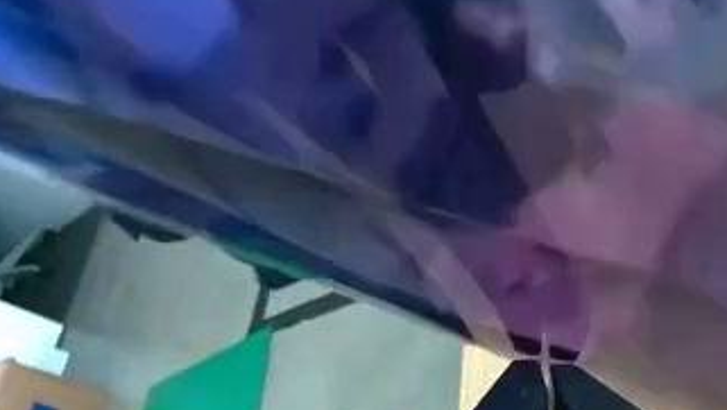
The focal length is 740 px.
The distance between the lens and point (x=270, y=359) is 204.9 centimetres.
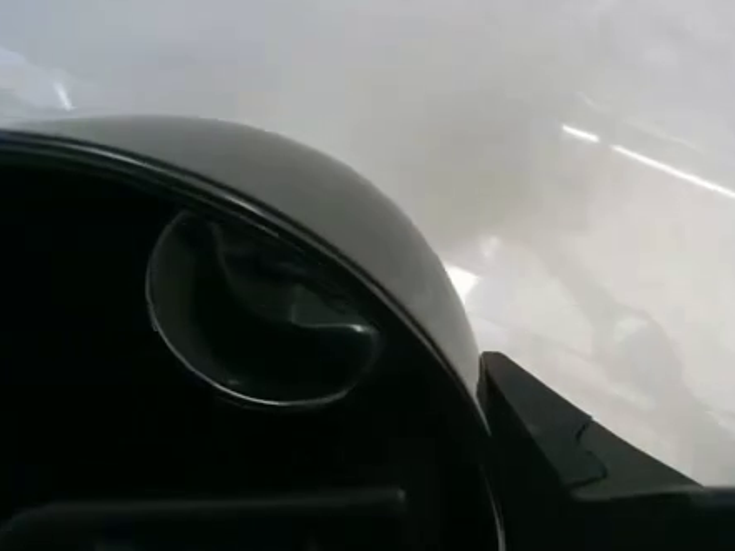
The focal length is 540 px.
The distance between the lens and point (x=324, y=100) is 32.0 centimetres.
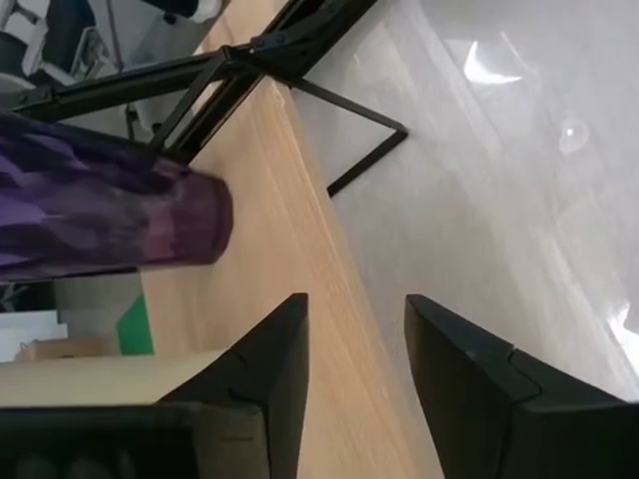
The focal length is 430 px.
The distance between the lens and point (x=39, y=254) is 21.2 centimetres.
